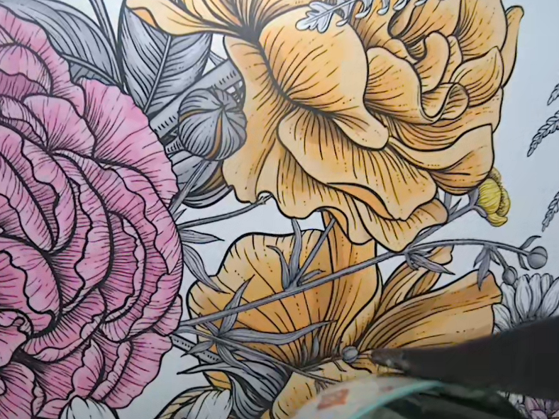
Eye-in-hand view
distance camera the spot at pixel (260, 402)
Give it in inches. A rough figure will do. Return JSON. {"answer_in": 16}
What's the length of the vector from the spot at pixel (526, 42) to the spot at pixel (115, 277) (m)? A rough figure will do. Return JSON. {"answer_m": 0.38}
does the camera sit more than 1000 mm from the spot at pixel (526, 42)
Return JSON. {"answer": false}
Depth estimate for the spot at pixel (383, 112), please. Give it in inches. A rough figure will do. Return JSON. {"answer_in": 15}
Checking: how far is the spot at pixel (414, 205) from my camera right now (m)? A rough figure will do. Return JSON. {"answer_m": 0.41}
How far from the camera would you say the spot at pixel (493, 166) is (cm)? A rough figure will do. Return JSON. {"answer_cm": 42}
